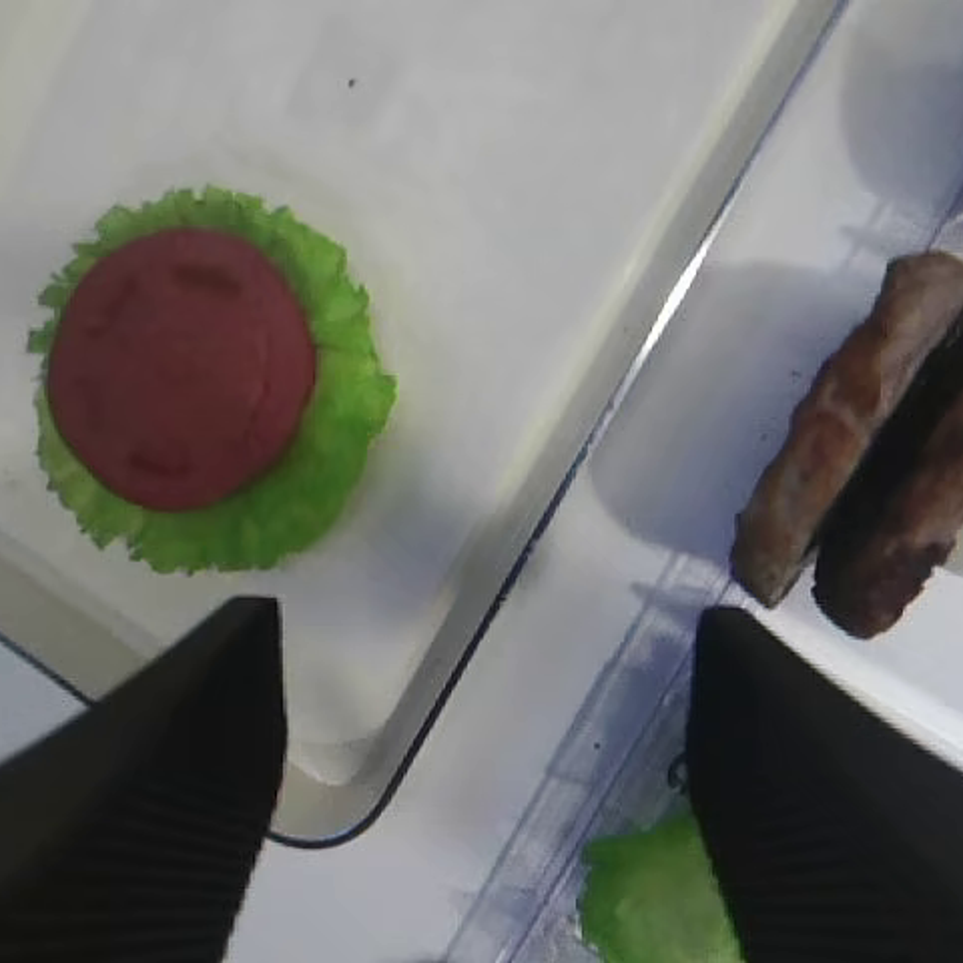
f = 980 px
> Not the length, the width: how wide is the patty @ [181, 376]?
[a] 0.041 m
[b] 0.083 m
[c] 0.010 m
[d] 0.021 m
[b] 0.083 m
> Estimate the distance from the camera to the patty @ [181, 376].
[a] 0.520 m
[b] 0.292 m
[b] 0.292 m
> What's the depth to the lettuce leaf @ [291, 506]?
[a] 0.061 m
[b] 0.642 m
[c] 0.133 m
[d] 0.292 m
[d] 0.292 m
